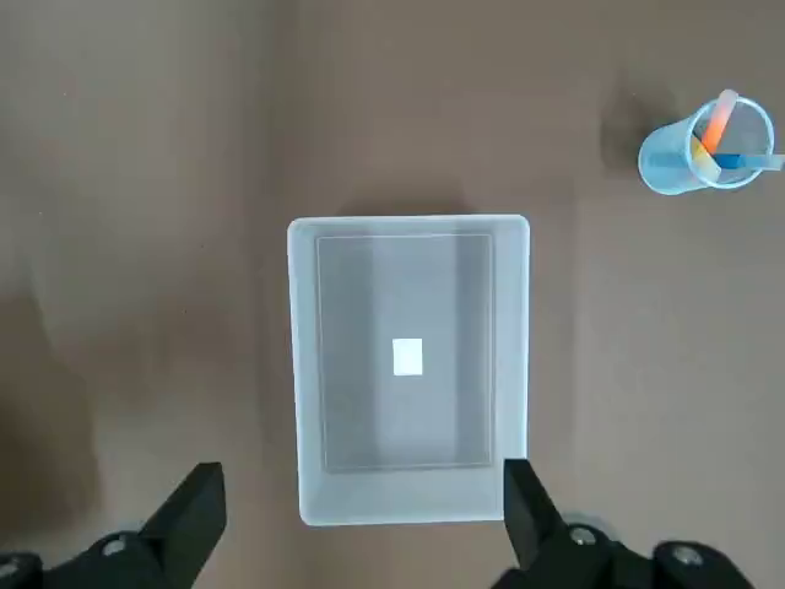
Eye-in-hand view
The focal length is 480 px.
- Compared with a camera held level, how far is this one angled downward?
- About 84°.
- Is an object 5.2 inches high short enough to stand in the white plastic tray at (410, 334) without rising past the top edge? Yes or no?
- No.
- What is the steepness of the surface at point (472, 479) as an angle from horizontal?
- About 83°.
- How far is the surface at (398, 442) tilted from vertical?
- About 90°.
